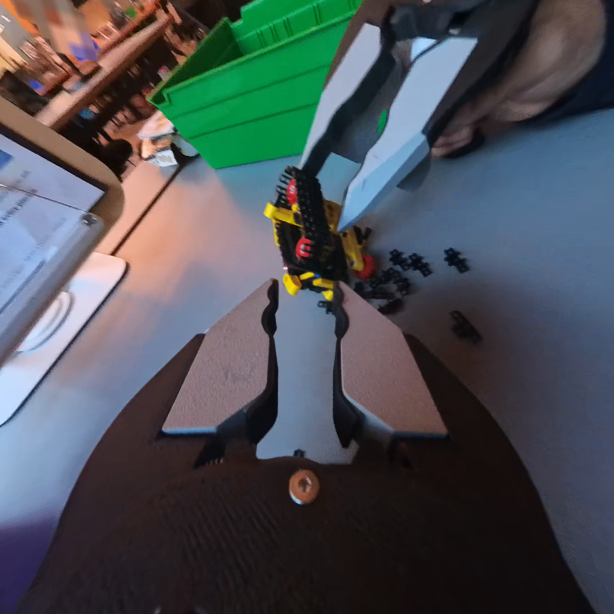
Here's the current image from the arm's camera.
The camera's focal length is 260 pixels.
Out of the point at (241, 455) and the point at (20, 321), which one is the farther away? point at (20, 321)
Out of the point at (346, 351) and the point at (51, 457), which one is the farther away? point at (51, 457)
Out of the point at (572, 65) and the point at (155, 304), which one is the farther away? point at (155, 304)
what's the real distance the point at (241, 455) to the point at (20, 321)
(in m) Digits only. 0.29
